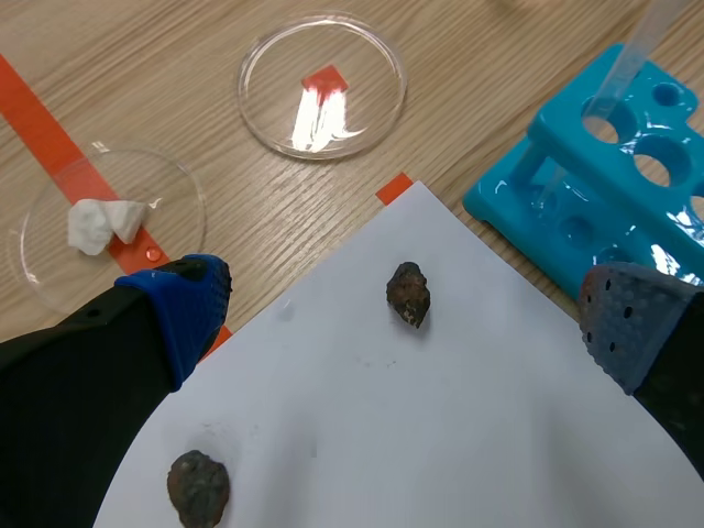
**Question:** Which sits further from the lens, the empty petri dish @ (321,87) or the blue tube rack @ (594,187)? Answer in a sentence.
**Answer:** The more distant is the empty petri dish.

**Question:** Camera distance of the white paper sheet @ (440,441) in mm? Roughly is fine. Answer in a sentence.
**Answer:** I'd say 182 millimeters.

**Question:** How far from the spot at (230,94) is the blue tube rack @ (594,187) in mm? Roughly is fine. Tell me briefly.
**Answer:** Around 188 millimeters, point to point.

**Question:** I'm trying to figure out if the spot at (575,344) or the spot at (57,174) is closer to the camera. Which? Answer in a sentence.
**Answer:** The spot at (575,344) is closest.

